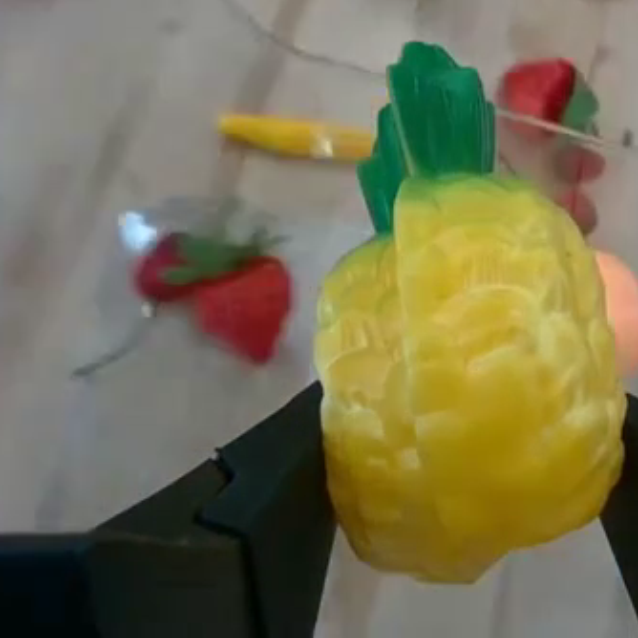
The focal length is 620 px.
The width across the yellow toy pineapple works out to 4 centimetres.
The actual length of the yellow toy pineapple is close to 7 centimetres.
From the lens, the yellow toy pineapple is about 7 centimetres away.
